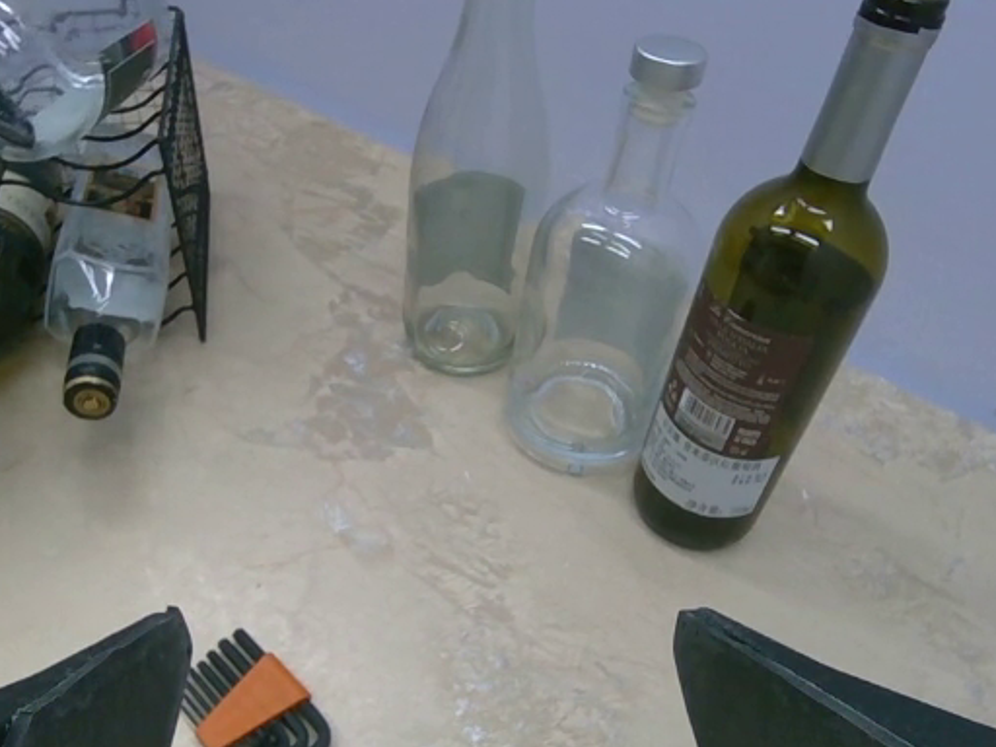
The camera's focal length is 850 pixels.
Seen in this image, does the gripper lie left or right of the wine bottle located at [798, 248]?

Left.

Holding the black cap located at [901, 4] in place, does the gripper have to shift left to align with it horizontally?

No.

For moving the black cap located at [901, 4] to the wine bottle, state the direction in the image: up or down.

Down.

